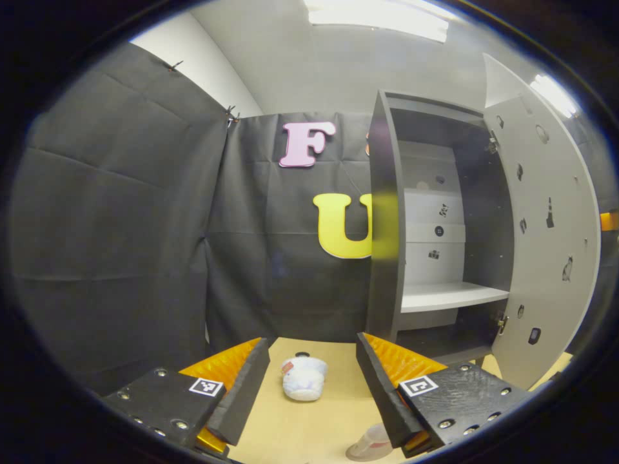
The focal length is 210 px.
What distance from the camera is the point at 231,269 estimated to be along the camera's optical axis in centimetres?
90.3

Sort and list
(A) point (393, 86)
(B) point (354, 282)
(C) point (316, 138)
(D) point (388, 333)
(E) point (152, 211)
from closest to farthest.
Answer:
(D) point (388, 333) < (E) point (152, 211) < (B) point (354, 282) < (C) point (316, 138) < (A) point (393, 86)

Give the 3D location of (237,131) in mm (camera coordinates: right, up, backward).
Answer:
(-442, 699, -1073)

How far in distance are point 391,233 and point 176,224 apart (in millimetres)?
818

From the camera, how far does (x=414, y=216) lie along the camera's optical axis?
0.684m

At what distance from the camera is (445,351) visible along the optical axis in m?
0.412

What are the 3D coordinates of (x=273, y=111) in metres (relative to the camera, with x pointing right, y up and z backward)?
(-0.504, 1.874, -2.352)

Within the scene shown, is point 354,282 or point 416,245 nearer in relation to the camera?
point 416,245

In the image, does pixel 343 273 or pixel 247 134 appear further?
pixel 247 134

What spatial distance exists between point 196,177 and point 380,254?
0.905 m

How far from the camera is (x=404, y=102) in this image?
463 millimetres

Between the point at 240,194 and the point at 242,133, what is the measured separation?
48.1 cm

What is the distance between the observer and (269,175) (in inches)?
38.99

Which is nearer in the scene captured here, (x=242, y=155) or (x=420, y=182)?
(x=420, y=182)

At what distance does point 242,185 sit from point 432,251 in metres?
0.918

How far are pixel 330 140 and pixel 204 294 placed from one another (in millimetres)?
1099

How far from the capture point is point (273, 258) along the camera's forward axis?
0.896 m

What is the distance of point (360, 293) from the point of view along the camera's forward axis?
2.746ft

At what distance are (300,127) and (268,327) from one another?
1.216 metres

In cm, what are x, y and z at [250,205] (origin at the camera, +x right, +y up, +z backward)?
(-28.6, 14.7, -96.2)

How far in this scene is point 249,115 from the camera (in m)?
1.959

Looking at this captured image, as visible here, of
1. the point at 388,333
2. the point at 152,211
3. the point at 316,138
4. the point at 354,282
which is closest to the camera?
the point at 388,333

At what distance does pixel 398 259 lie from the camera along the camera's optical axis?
39.3 cm
